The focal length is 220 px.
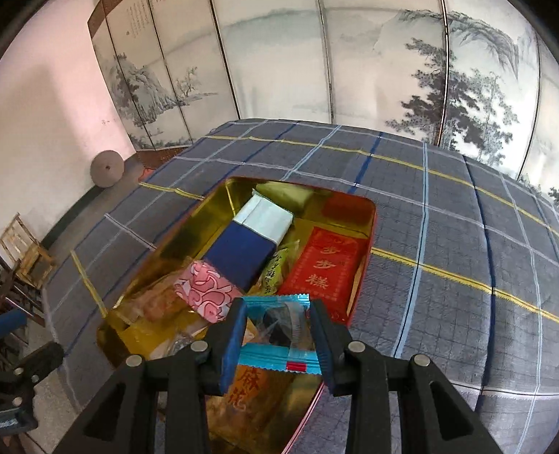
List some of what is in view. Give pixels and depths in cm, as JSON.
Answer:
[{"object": "red box", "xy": [322, 264], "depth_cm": 18.9}, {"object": "blue-and-white pack", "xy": [250, 241], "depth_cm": 21.4}, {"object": "painted folding screen", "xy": [317, 67], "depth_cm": 77.5}, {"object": "pink packet", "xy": [205, 291], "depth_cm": 15.4}, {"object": "blue-wrapped snack", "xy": [281, 330], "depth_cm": 9.8}]

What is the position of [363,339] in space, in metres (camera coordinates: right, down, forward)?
(0.068, 0.089, 0.154)

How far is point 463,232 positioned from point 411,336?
166mm

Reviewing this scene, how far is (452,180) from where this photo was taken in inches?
11.50

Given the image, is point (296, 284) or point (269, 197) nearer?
point (296, 284)

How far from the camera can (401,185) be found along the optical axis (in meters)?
0.293

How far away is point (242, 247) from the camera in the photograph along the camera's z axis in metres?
0.207

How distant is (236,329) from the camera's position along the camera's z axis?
0.086m

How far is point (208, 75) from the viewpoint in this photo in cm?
97.0

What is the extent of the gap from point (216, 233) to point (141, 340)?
150mm

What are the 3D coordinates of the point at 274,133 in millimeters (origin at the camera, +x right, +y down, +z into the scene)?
(-12, -220, 491)

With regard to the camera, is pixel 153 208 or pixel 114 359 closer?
pixel 114 359

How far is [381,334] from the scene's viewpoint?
6.05 inches

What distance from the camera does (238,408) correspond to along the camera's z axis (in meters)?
0.100

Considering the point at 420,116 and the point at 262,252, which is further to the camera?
the point at 420,116

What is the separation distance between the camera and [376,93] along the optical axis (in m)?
0.740

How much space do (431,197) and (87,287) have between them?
0.525 metres

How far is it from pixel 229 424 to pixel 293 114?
3.698 feet
